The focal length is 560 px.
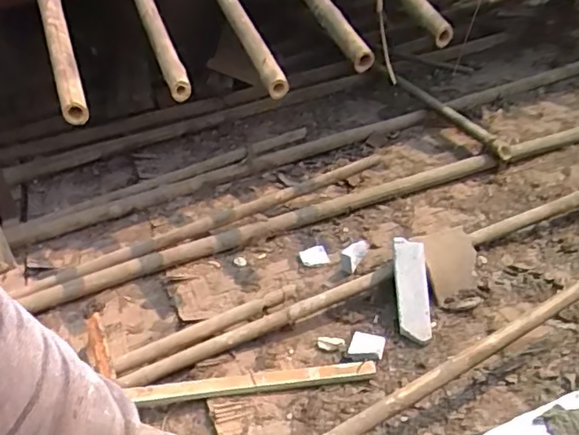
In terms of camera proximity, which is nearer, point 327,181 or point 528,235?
point 528,235

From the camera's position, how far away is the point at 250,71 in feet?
8.533

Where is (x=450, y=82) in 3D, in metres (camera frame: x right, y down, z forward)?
(0.752, -0.631, 2.627)

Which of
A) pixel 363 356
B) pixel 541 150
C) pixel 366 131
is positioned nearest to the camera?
pixel 363 356

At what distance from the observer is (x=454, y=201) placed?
1856mm

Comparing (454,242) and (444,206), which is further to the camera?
(444,206)

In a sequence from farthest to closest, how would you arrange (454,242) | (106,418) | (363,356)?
(454,242) > (363,356) > (106,418)

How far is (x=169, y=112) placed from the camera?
259.1 centimetres

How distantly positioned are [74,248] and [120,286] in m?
0.389

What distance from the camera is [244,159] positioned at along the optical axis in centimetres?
206.0

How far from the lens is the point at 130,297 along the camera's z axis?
158.7 centimetres

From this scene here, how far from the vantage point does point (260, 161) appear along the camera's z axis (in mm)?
2077

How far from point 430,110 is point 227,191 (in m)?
0.923

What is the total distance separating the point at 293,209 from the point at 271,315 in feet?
1.558

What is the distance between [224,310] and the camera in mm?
1511

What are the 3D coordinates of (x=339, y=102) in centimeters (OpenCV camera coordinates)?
(23.3, -53.7, 263.2)

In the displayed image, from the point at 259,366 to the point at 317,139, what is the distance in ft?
3.394

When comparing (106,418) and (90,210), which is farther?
(90,210)

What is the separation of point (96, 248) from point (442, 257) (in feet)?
3.617

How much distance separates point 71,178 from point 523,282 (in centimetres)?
173.0

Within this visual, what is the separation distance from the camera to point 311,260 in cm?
167.0

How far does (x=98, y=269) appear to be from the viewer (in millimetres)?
1705

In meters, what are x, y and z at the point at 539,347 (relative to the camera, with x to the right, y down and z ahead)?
(0.593, 0.309, 1.333)
